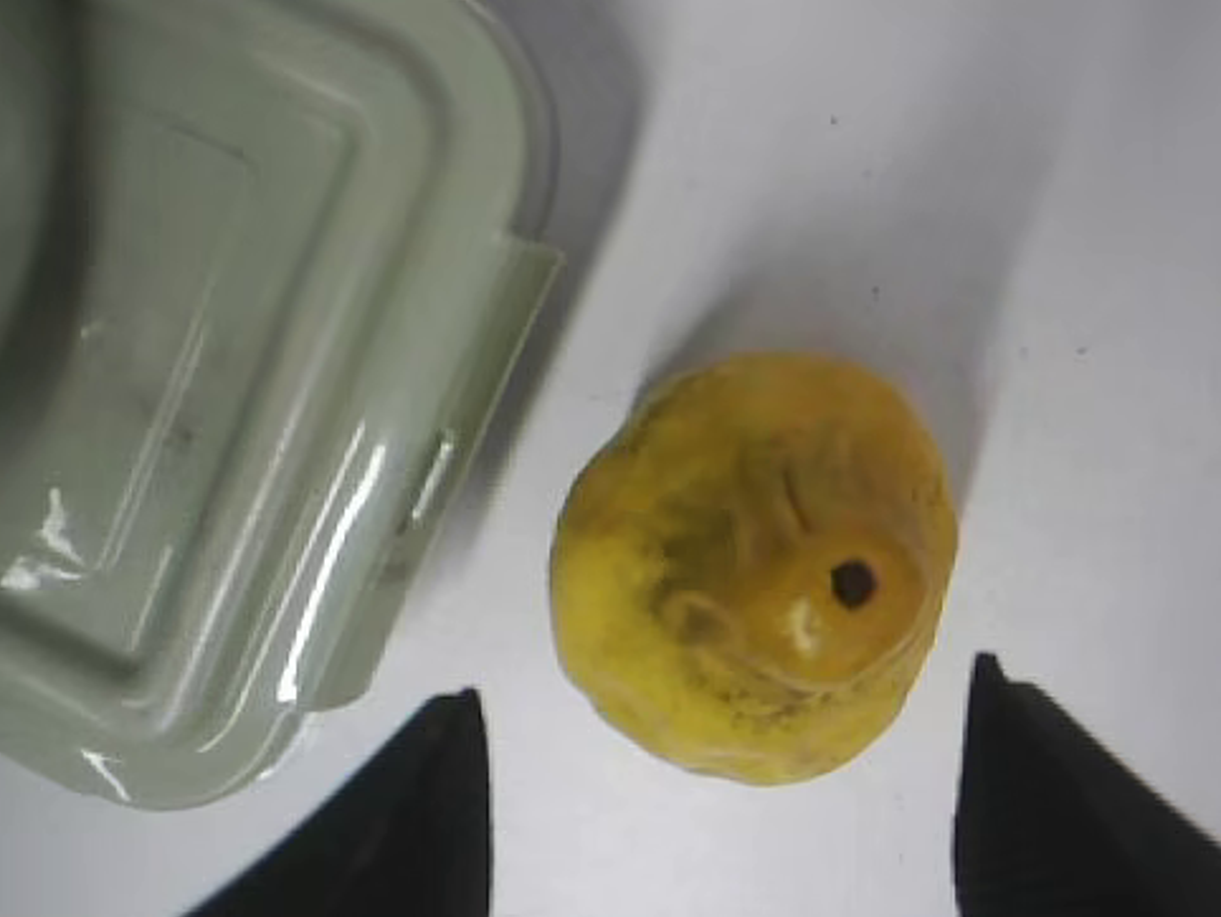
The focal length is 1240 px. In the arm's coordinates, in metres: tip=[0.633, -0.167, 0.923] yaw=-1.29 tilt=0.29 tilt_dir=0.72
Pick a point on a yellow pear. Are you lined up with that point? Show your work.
Yellow pear: at (756, 550)
Where the gripper would land: (756, 648)
Offset right in the image ≈ -0.001 m
Offset up in the image ≈ 0.012 m
Image right, in the arm's axes = (cos(yaw), sin(yaw)) = (cos(-1.29), sin(-1.29)) = (0.277, -0.961)
Image up, in the arm's axes = (-sin(yaw), cos(yaw)) = (0.961, 0.277)
Move = offset right · image right + offset up · image up = -0.001 · (0.277, -0.961) + 0.012 · (0.961, 0.277) = (0.011, 0.004) m
New position = tip + move = (0.633, -0.167) + (0.011, 0.004) = (0.644, -0.163) m
Distance to move = √(0.011² + 0.004²) = 0.012 m
Lined up (within 0.02 m)? 0.012 < 0.02, so yes
